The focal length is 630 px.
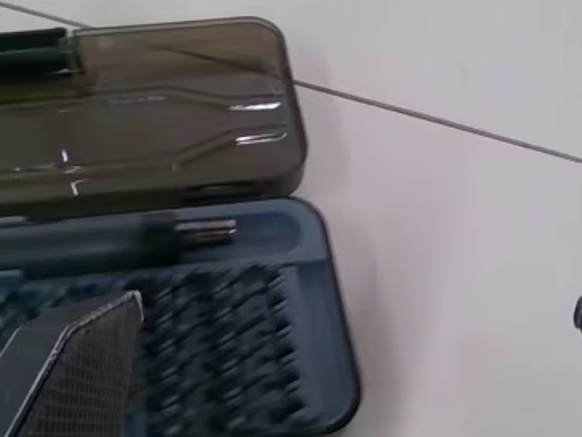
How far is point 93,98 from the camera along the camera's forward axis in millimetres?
239

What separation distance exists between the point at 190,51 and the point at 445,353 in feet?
0.497

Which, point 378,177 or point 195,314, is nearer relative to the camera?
point 195,314

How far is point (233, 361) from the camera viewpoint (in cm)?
17.4

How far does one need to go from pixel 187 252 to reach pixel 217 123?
0.062 m

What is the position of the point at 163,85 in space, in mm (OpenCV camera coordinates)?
(-49, -50, 244)

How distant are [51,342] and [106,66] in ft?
0.643

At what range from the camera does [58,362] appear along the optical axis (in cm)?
6.8

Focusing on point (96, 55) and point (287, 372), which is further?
point (96, 55)

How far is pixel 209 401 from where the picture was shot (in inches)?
6.58

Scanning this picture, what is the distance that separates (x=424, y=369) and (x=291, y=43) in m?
0.155

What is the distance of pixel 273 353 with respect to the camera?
0.582 ft

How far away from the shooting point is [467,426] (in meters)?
0.179

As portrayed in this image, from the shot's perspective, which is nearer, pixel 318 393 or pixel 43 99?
pixel 318 393

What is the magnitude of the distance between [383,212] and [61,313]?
0.158m

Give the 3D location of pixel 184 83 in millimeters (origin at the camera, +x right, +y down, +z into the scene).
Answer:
(-41, -51, 245)

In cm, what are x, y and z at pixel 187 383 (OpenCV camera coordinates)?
(-2.9, 4.5, 16.9)

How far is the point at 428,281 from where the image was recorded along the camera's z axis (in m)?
0.210

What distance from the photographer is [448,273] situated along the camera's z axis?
0.213 metres

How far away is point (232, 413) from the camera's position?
0.166 metres

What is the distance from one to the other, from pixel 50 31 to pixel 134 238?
107mm
